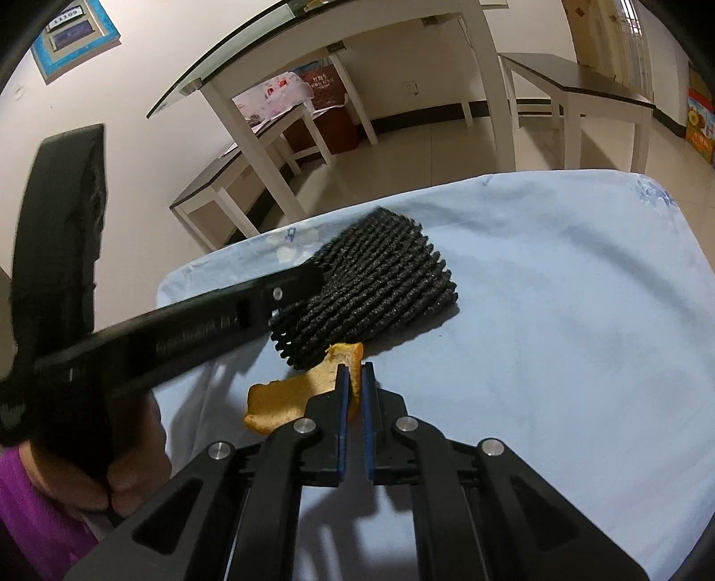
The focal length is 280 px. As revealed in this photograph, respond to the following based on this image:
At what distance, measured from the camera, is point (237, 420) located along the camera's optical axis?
148mm

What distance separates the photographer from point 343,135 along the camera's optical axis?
1451 millimetres

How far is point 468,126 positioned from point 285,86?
107.4cm

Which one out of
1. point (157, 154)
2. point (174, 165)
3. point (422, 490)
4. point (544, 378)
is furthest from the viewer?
point (174, 165)

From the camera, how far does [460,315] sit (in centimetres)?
13.0

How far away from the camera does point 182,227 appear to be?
0.966 m

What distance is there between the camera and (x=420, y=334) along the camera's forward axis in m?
0.133

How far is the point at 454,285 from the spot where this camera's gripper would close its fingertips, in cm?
6.6

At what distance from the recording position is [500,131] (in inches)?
17.60

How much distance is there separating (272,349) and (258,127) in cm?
136.4

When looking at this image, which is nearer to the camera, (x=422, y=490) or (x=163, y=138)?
(x=422, y=490)

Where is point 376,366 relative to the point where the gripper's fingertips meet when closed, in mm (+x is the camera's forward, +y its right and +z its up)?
(5, 9, 5)

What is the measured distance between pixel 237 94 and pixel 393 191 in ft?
2.512

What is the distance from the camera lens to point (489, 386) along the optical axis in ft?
0.345

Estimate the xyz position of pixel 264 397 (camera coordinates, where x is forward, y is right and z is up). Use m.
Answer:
(0.124, -0.045, -0.046)

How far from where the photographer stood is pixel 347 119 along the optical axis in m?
1.406

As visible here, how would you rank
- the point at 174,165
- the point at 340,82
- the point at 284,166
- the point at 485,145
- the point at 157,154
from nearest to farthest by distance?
the point at 157,154 < the point at 174,165 < the point at 485,145 < the point at 340,82 < the point at 284,166

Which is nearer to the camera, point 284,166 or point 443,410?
point 443,410

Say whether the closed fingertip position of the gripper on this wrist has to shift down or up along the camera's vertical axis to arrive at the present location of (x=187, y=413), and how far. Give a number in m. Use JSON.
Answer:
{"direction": "down", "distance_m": 0.046}

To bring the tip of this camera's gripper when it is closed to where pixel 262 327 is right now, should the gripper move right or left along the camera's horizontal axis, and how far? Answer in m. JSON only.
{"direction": "left", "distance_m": 0.032}

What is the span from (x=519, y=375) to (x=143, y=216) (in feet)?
3.887

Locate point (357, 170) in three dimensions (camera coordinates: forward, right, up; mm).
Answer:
(1337, 5, 708)

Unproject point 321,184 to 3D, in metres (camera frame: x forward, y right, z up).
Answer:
(1.391, -0.190, 0.649)

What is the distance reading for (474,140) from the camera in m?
1.128

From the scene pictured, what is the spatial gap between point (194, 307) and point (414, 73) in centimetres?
176.3

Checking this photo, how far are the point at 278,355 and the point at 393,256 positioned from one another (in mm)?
91

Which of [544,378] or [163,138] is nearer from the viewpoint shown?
[544,378]
